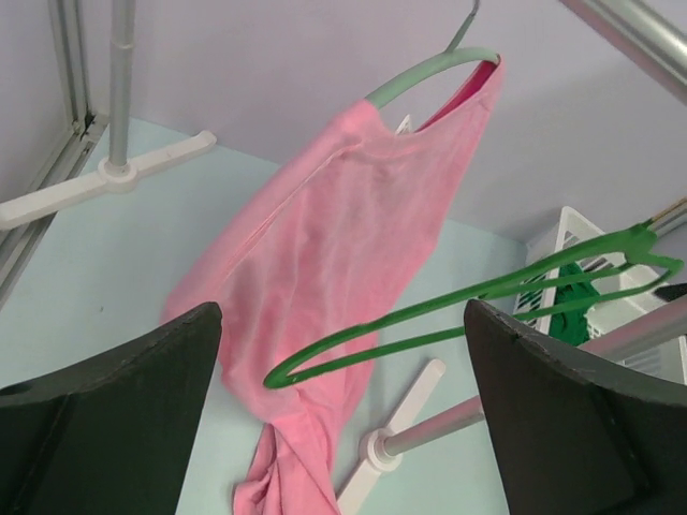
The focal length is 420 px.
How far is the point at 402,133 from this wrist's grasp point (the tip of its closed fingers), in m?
0.181

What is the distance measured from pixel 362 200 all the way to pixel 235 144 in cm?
55.3

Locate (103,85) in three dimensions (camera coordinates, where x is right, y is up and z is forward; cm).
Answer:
(-40.6, 29.2, 69.3)

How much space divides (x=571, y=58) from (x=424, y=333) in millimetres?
506

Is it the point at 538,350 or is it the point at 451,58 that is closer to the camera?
the point at 538,350

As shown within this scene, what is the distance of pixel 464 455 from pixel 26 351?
0.624 meters

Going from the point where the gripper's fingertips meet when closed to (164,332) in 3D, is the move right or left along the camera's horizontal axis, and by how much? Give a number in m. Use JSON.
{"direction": "left", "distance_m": 0.047}

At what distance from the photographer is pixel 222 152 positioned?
2.587 ft

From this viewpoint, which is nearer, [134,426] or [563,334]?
[134,426]

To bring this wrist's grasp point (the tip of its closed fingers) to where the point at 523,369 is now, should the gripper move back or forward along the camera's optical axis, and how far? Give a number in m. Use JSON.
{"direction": "back", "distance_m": 0.048}

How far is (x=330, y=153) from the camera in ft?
0.740

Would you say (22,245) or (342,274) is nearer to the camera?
(342,274)

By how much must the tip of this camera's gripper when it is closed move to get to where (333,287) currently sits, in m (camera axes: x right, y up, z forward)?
(-0.011, -0.010, 0.267)

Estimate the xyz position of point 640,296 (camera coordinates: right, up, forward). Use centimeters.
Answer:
(65.3, -8.3, 91.2)

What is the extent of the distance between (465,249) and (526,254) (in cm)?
19.0

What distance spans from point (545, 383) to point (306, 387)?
471mm

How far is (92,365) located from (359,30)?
64.9cm

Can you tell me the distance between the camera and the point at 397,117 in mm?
745

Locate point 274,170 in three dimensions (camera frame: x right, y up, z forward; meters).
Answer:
(-0.140, 0.175, 0.820)

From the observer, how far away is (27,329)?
50.9 cm

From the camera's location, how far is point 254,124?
765mm

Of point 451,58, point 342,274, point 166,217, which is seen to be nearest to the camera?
point 451,58

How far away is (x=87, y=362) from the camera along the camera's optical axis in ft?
0.302

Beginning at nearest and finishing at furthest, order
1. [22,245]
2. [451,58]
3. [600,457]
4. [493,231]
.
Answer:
[600,457] < [451,58] < [22,245] < [493,231]

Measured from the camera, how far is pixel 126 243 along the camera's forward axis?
24.35 inches

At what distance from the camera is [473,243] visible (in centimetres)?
93.9

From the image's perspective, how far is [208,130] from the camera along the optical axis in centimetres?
77.9
